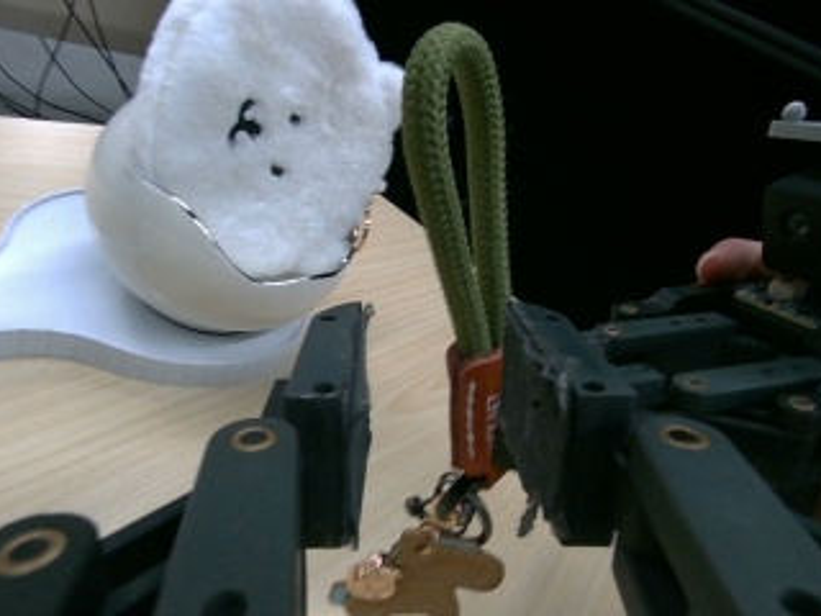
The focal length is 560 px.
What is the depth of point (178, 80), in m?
0.227
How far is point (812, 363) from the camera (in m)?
0.146
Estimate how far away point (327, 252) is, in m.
0.295
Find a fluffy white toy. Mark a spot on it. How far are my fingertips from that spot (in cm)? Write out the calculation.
Where the fingertips would meet: at (439, 345), depth ≈ 11.4 cm
Fluffy white toy: at (257, 121), depth ≈ 26.4 cm
Forward = object depth - fingertip depth = 26.4 - 11.4 = 15.0 cm
Right of the fingertips ≈ -7.4 cm
Down from the fingertips ≈ -9.6 cm
Straight-line distance = √(forward² + right² + down²) = √(15.0² + (-7.4)² + (-9.6)²) = 19.3 cm
